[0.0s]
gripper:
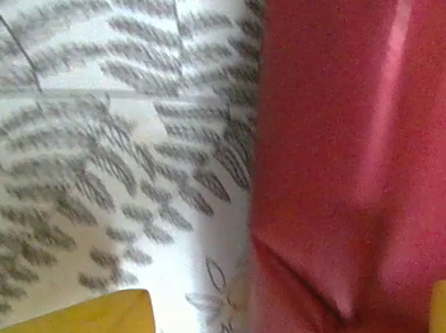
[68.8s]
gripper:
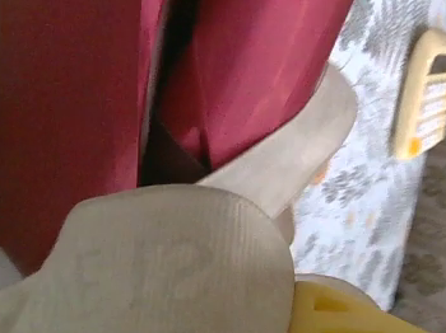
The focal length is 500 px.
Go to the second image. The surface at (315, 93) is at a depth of 15cm.
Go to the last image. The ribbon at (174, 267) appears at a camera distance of 7cm.
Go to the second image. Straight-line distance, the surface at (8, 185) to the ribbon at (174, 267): 10cm.
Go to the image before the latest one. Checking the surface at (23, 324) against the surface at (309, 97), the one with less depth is the surface at (23, 324).
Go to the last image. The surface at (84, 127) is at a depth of 13cm.
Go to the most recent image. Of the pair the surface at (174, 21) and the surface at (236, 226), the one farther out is the surface at (174, 21).
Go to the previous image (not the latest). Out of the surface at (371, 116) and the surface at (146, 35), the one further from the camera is the surface at (371, 116).
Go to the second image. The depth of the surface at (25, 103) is 14cm.
